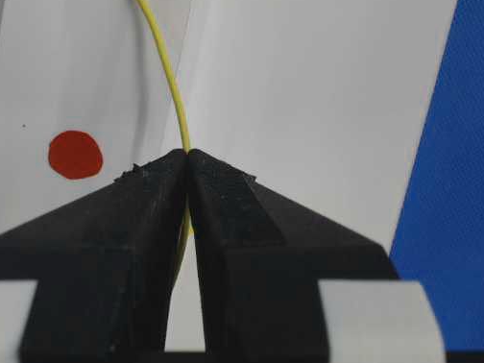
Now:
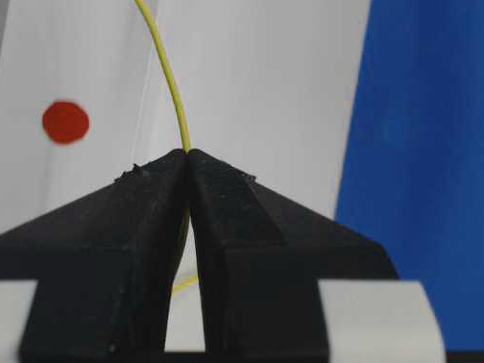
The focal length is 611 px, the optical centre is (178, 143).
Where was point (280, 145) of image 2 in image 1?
[371, 4]
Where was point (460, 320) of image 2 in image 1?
out of view
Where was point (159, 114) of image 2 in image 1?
out of view
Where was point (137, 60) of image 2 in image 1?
out of view
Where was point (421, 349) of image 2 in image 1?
on the gripper
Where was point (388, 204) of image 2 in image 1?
out of view
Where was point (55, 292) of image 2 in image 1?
on the gripper
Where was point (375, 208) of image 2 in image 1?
[477, 89]
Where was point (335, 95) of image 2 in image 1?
out of view
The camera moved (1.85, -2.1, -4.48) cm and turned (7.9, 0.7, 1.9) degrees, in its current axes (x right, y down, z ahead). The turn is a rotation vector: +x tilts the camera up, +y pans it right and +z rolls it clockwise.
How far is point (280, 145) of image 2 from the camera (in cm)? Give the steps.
In image 1: (371, 4)
Lens distortion: small
With the camera's turn undone = (371, 4) rotated by (-7.9, -0.7, -1.9) degrees = (355, 85)
Shift in x = 355 - 280 = 75 px
Pixels from centre = 355 - 178 = 177 px
Depth = (focal length * move right - pixels from centre * move ahead) / shift = (611 * 1.85 - 177 * (-4.48)) / 75 = (1130.35 - (-792.96)) / 75 = 1923.31 / 75 = 25.6 cm
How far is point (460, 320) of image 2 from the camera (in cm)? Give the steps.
In image 1: out of view, so can't triangulate
Depth: about 26.4 cm
